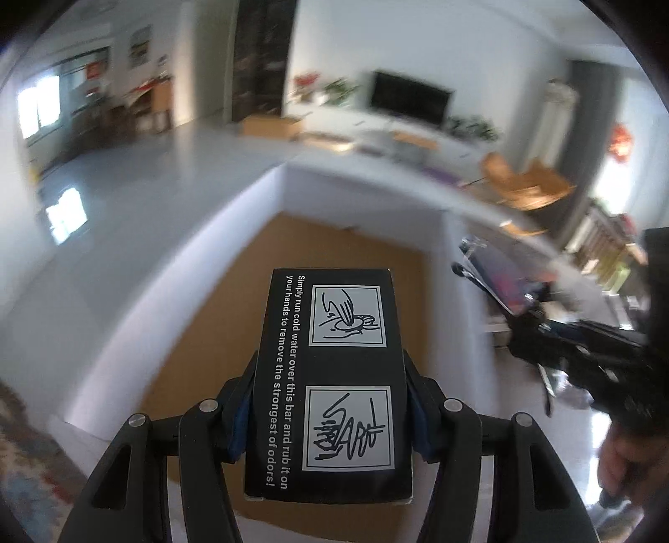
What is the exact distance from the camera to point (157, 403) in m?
0.20

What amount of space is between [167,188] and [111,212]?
515mm

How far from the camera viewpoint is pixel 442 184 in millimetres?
2099

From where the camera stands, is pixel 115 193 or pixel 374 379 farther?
pixel 115 193

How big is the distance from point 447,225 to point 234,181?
180.5 cm

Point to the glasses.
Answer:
(497,280)

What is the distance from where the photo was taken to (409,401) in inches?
3.25

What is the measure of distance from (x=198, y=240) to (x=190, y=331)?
10.5cm

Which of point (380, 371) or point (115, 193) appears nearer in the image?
point (380, 371)

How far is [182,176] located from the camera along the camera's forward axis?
1.81 m

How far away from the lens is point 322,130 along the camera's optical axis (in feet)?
8.18

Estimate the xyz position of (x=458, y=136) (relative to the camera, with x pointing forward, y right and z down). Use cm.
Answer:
(230.4, 149.8, -174.3)

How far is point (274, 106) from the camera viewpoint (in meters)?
2.52

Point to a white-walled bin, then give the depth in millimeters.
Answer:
[234,233], 335 millimeters

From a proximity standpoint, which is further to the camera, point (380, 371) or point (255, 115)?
point (255, 115)

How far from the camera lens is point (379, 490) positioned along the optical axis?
63 millimetres

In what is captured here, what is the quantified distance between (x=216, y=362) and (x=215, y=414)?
0.20 m

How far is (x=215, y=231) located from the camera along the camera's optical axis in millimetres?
292

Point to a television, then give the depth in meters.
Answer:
[410,100], 2.148 meters

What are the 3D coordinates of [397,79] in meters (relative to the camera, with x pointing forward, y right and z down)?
(2.017, 0.758, -2.251)
